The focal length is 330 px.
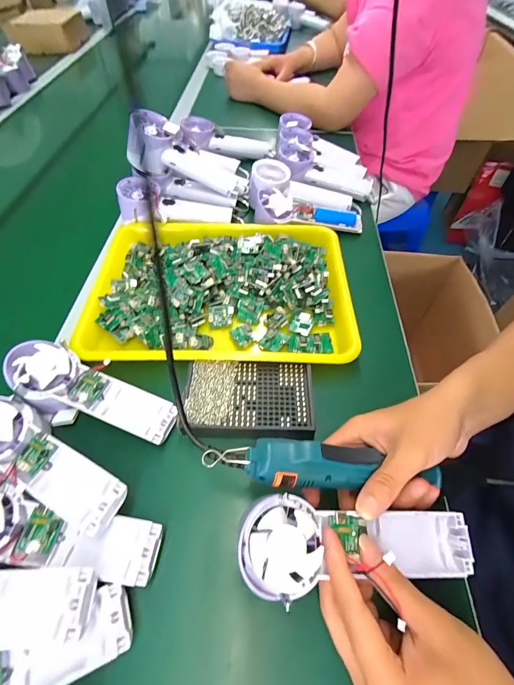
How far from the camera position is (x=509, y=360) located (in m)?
0.295

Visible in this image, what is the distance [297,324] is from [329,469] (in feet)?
0.686

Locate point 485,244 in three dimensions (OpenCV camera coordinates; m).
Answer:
(0.931, -0.401, 1.331)

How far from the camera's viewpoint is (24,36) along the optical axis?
3.404ft

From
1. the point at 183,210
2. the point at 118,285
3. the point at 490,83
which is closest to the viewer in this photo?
the point at 118,285

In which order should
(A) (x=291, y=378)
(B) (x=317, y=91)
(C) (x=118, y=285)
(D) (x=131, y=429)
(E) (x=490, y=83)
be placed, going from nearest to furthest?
(D) (x=131, y=429), (A) (x=291, y=378), (C) (x=118, y=285), (B) (x=317, y=91), (E) (x=490, y=83)

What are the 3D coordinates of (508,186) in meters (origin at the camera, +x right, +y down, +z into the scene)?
(0.892, -0.555, 1.159)

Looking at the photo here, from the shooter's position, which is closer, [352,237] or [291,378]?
[291,378]

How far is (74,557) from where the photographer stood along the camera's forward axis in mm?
262

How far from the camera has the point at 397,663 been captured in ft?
0.622

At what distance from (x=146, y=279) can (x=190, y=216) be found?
14.7 cm

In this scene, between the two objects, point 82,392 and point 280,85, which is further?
point 280,85

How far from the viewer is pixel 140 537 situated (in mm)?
269

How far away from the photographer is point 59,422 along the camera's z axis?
1.094ft

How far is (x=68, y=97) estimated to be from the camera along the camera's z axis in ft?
3.799

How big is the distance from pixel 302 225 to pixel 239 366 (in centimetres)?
26.6

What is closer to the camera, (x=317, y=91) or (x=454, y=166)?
(x=317, y=91)

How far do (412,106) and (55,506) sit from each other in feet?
3.251

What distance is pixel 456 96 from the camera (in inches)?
31.28

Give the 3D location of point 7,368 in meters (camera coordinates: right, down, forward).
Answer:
(-0.246, 0.026, 0.322)

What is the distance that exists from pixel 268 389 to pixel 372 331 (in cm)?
22.9

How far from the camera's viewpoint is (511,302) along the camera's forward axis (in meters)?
1.032

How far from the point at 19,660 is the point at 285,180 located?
0.611m
